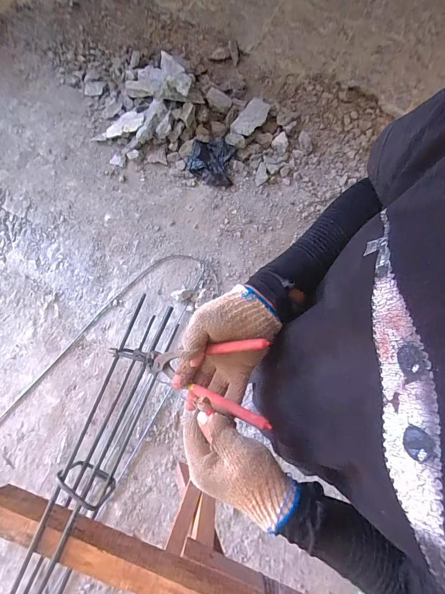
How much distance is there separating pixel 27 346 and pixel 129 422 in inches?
24.24

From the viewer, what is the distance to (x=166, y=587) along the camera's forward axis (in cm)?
44.3

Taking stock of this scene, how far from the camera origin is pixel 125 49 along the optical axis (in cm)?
190.6

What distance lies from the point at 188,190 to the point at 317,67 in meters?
1.240

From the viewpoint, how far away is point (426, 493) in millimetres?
191

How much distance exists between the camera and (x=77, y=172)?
1.729 meters

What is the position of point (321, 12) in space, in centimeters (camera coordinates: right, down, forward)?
(66.6, -192.1, 212.4)

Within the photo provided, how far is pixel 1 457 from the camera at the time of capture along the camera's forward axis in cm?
135.9

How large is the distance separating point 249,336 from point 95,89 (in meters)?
2.064

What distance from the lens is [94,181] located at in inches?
67.18

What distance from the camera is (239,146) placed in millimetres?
1707

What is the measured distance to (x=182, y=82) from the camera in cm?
157.5

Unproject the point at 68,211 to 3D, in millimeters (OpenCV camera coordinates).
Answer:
(-811, -450, 1653)

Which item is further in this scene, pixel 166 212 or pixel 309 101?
pixel 309 101

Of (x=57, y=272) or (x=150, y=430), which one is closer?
(x=150, y=430)

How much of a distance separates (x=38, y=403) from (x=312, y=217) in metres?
1.619

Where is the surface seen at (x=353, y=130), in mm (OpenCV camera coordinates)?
(776, -987, 1865)

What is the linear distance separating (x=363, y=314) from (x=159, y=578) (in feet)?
1.564

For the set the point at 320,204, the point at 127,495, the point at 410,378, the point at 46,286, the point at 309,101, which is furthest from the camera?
the point at 309,101

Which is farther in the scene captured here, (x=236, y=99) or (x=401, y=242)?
(x=236, y=99)

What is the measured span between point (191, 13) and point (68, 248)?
5.668 ft

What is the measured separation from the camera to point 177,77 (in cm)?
157.5

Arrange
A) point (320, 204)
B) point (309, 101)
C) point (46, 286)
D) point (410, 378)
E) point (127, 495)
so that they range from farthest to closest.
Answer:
point (309, 101) → point (320, 204) → point (46, 286) → point (127, 495) → point (410, 378)
